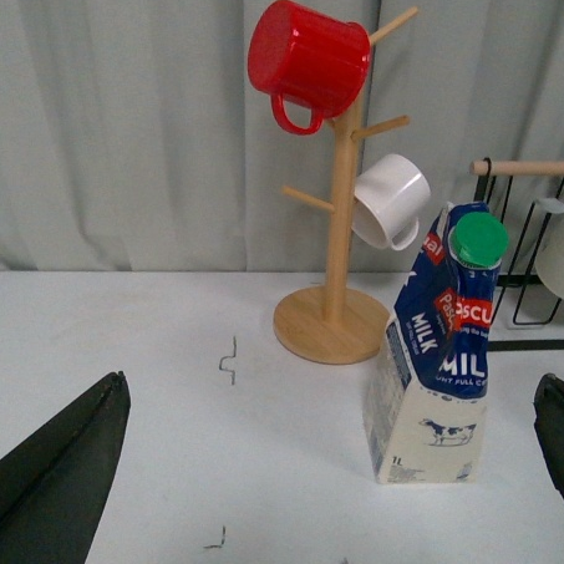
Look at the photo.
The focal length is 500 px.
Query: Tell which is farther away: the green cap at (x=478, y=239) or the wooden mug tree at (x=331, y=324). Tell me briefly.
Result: The wooden mug tree, by depth.
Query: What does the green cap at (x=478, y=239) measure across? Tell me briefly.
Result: 28 mm
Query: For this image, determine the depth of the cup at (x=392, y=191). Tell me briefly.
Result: Depth: 448 mm.
